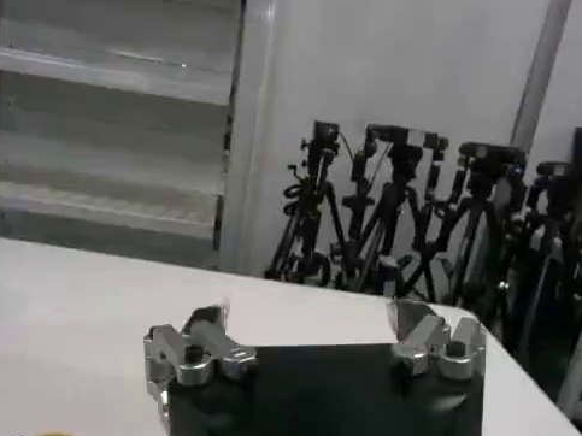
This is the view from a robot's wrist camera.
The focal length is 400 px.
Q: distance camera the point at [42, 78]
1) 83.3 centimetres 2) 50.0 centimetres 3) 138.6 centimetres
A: 3
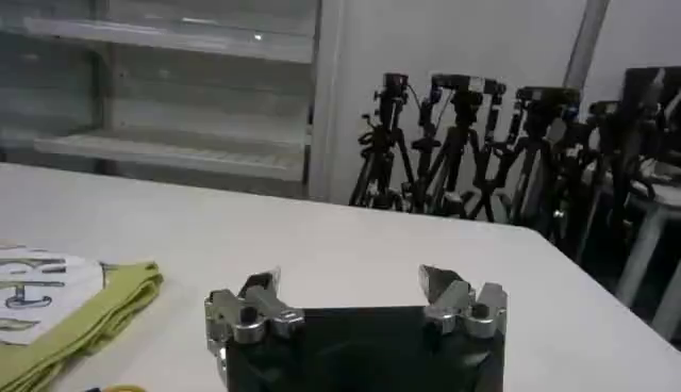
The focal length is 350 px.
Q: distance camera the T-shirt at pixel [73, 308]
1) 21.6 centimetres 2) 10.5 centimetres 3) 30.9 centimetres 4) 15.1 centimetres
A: 3
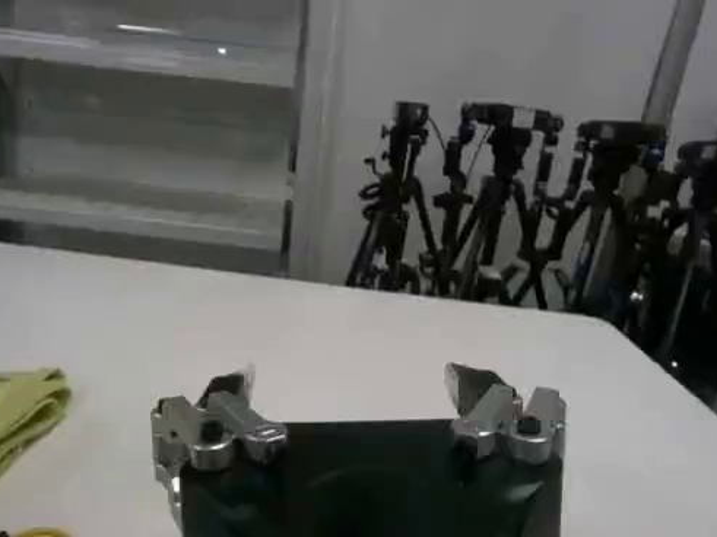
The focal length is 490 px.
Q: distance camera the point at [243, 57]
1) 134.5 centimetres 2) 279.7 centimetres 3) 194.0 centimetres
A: 1
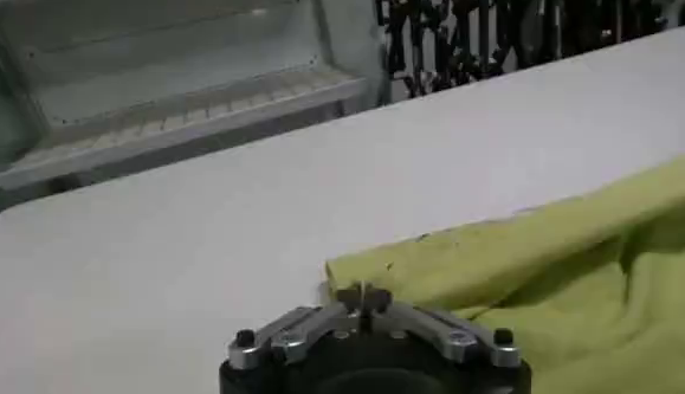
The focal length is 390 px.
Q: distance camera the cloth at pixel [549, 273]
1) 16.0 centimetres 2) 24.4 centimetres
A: 2
